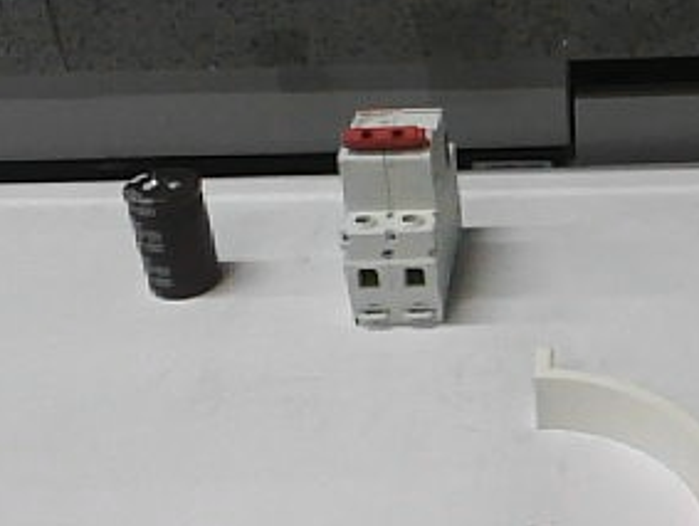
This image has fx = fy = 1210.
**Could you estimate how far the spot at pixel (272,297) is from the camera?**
49.8cm

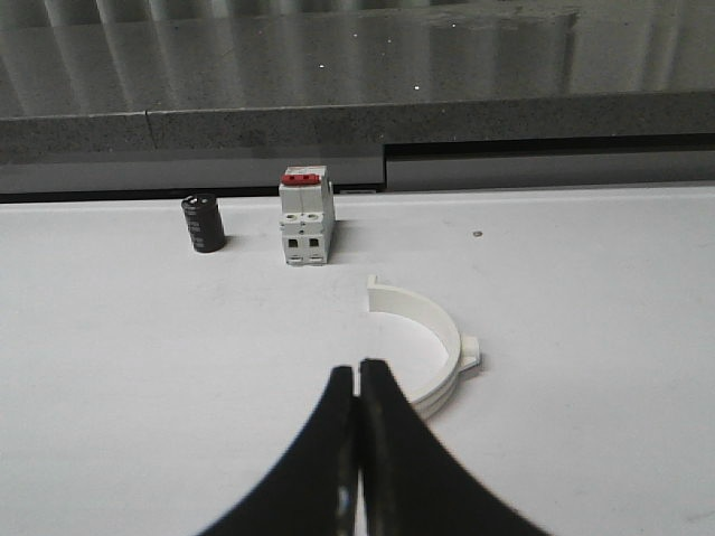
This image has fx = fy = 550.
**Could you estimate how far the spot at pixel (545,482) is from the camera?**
27.9cm

